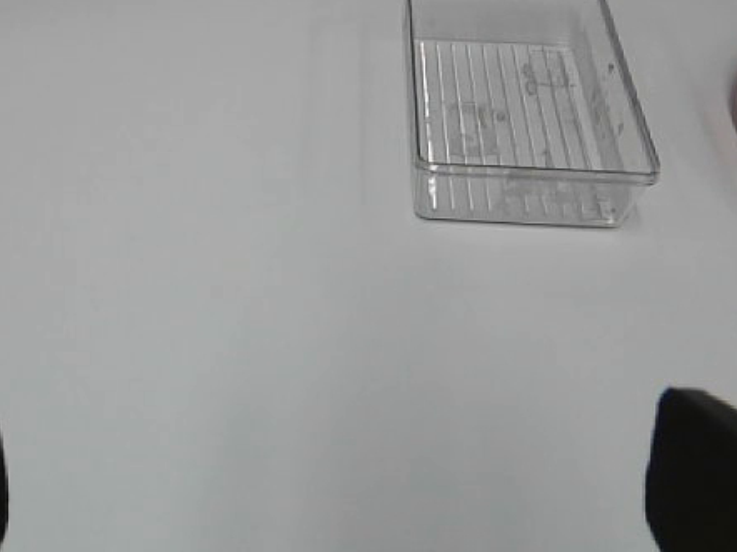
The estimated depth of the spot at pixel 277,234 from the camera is 464 millimetres.
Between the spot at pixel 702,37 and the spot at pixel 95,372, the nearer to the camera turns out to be the spot at pixel 95,372.
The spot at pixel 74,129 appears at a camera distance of 500 millimetres.
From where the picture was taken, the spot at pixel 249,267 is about 447 millimetres away.
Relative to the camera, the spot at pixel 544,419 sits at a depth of 407 millimetres.
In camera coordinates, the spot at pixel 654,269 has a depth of 474 millimetres.
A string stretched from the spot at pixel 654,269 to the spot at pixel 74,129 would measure 355 millimetres.
